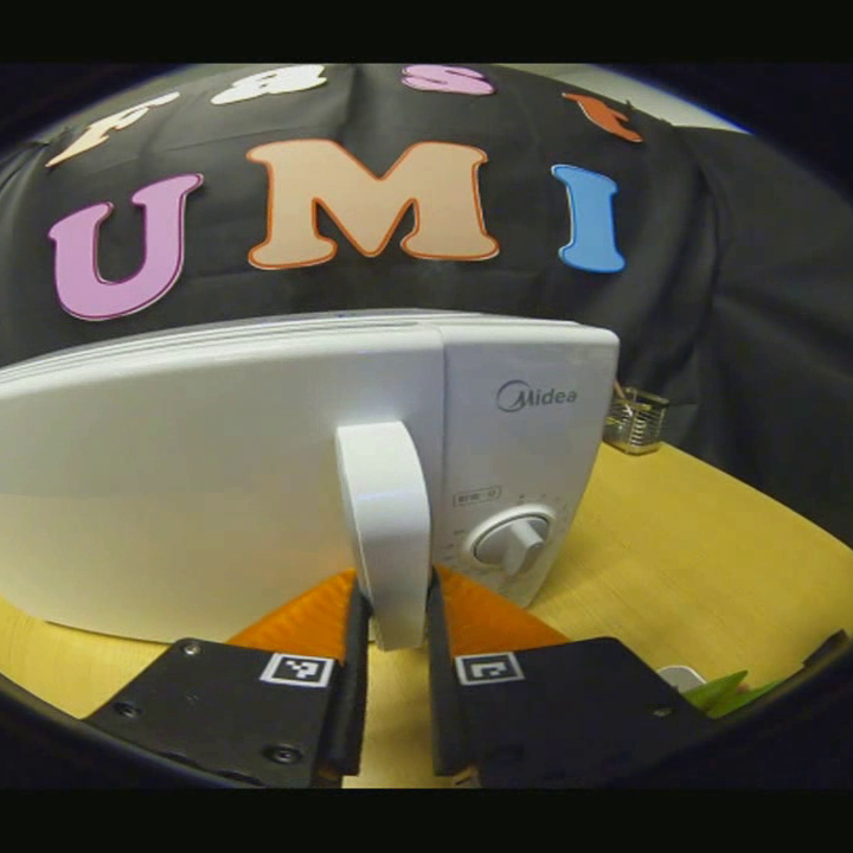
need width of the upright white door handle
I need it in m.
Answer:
Maybe 0.022 metres.
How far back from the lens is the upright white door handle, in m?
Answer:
Maybe 0.101 metres.
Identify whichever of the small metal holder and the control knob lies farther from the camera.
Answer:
The small metal holder lies farther out.
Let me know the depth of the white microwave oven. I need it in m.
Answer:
It's about 0.118 metres away.
